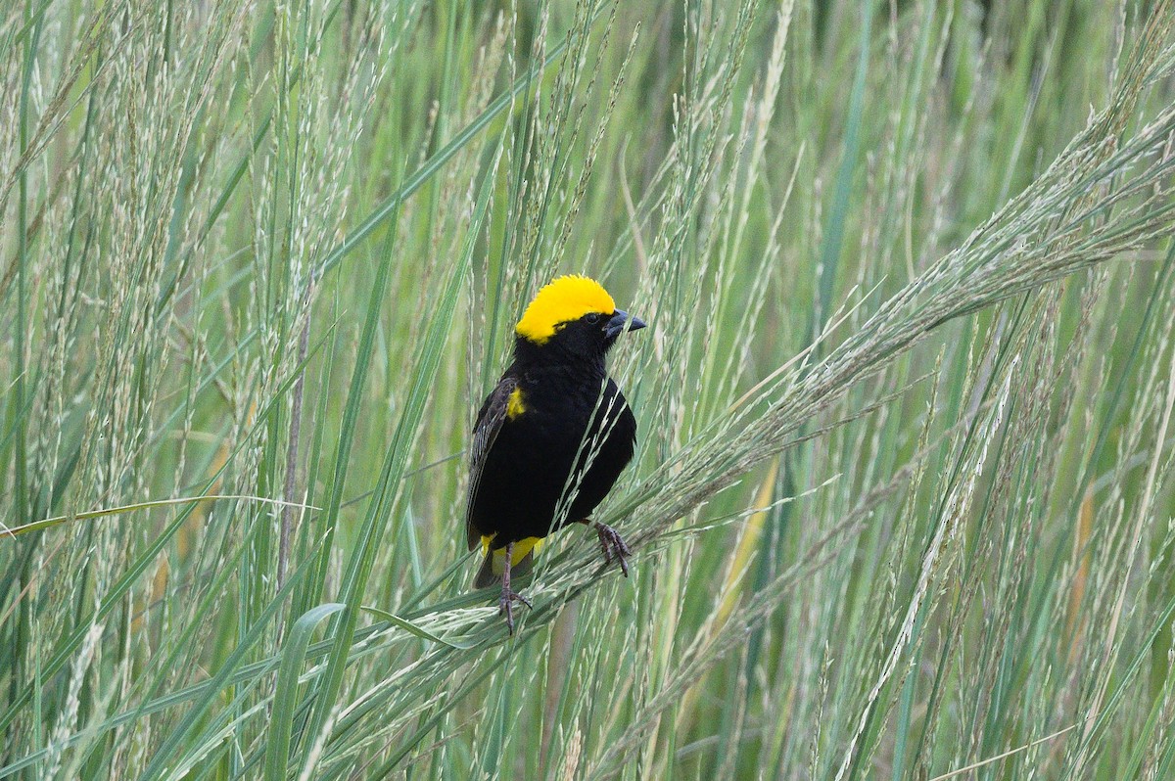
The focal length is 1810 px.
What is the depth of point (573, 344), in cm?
56.3
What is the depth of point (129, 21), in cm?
39.3
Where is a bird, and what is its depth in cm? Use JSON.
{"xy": [550, 434], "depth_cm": 53.9}
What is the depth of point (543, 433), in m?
0.54
